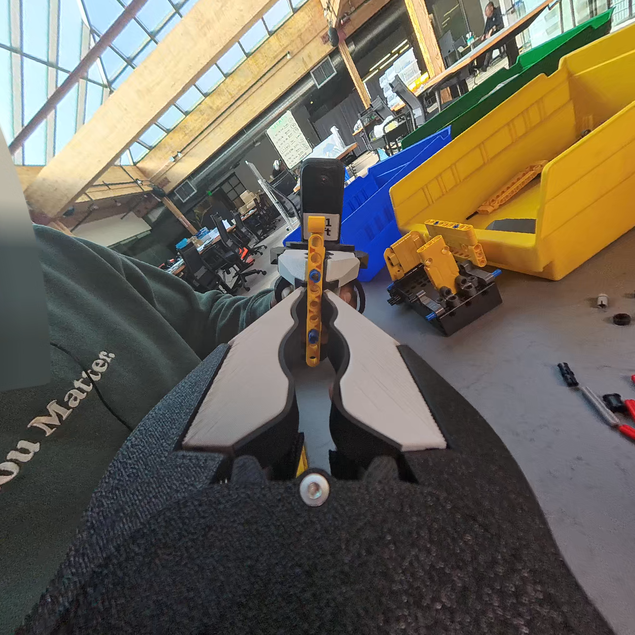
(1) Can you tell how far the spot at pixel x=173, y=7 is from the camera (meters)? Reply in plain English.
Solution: 4.23 meters, roughly.
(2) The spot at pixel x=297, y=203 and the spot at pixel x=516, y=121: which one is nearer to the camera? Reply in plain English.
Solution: That would be the spot at pixel x=516, y=121.
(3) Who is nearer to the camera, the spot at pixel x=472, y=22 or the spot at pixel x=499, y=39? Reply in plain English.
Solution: That's the spot at pixel x=499, y=39.
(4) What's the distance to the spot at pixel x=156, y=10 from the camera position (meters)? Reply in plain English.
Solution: 4.14 meters.
